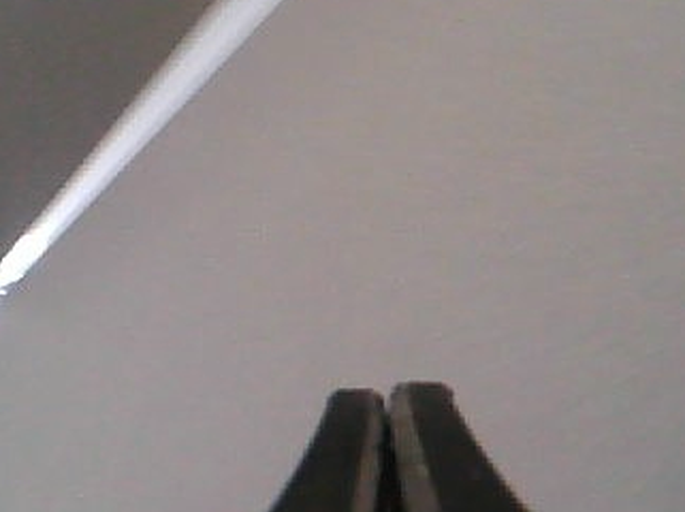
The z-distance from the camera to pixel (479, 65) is 17.7 in.
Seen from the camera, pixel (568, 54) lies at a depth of 15.8 in.
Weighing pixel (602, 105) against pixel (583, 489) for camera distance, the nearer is pixel (583, 489).
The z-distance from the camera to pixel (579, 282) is 13.8 in.
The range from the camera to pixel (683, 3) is 14.2 in.
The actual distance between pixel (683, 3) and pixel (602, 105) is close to 1.8 in.
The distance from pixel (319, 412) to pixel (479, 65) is 6.4 in.
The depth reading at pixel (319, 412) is 17.4 in.
